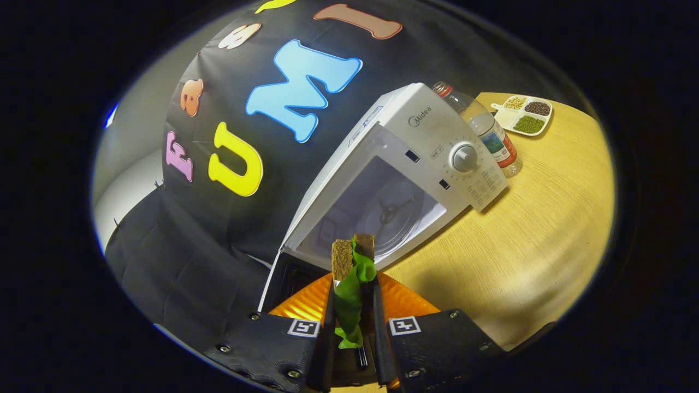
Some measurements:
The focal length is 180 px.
closest to lens, the white microwave located at (x=436, y=136) or the orange plate located at (x=401, y=303):
the orange plate
pixel (x=317, y=305) vs the sandwich located at (x=349, y=273) nearer:
pixel (x=317, y=305)
pixel (x=223, y=306) behind pixel (x=394, y=236) (depth):
23.0 centimetres
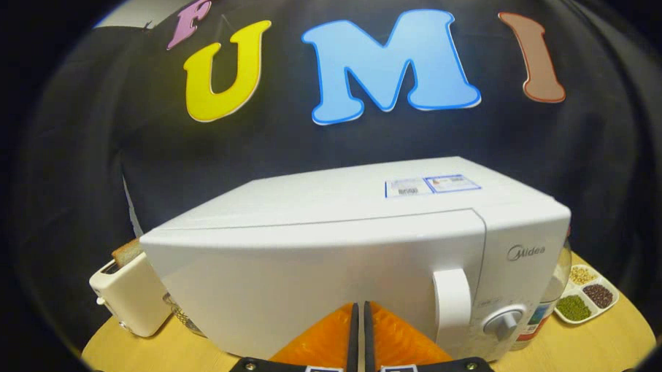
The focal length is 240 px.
closest to lens, pixel (x=436, y=146) or the white microwave located at (x=344, y=259):
the white microwave located at (x=344, y=259)
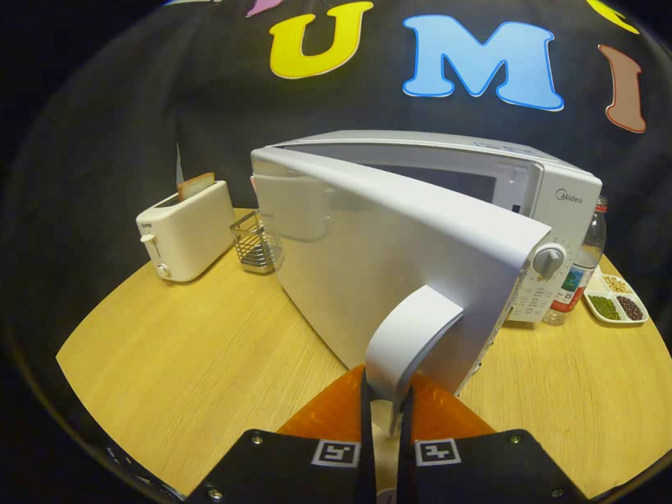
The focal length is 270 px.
closest to lens, the boxy white microwave located at (x=552, y=191) or the white microwave door located at (x=397, y=265):
the white microwave door
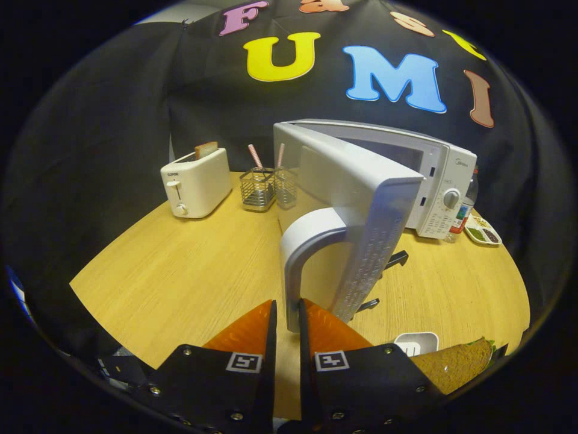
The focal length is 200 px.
closest to lens, the small white square dish located at (x=416, y=344) or the white toaster located at (x=195, y=181):
the small white square dish
